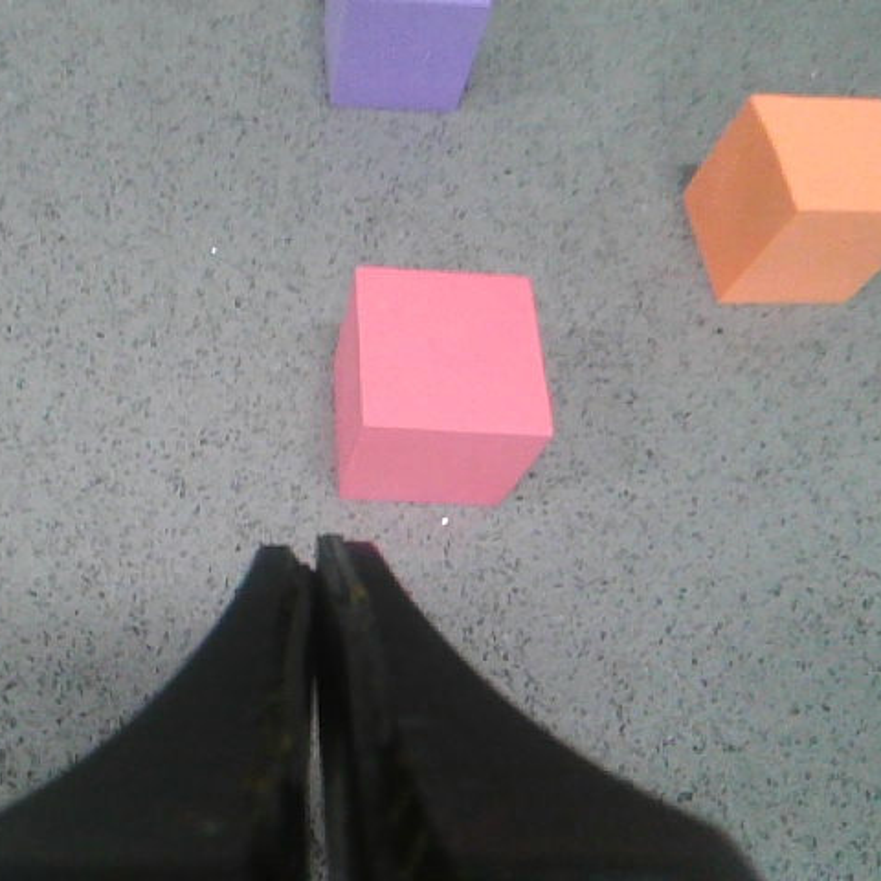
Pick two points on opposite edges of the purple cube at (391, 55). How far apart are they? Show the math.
Physical size ≈ 6.7 cm
Edge pixels: (325, 55), (476, 55)
Apparent size = 476 − 325 = 151 px
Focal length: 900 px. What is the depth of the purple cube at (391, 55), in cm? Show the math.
Distance = focal length × physical size ÷ apparent size = 900 × 6.7 ÷ 151 = 39.9 cm
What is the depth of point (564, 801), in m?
0.063
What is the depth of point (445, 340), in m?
0.288
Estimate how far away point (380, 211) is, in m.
0.390
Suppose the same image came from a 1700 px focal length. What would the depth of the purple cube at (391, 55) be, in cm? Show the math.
Distance = focal length × physical size ÷ apparent size = 1700 × 6.7 ÷ 151 = 75.4 cm
